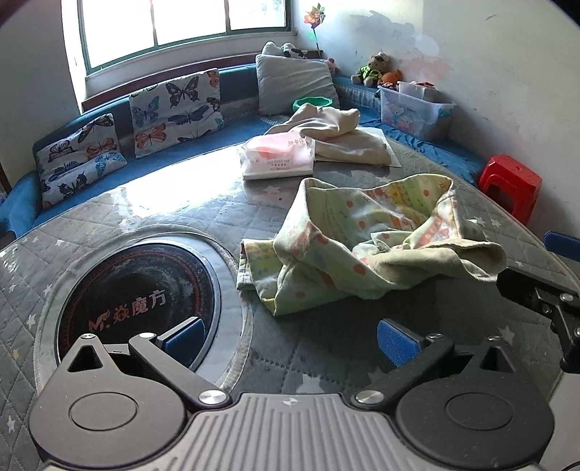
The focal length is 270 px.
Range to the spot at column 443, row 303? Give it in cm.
26
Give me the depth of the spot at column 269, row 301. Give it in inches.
10
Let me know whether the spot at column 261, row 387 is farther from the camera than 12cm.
Yes.
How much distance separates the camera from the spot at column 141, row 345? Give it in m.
0.08
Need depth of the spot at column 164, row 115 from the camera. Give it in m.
1.39
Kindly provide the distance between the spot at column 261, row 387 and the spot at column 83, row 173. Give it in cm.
163
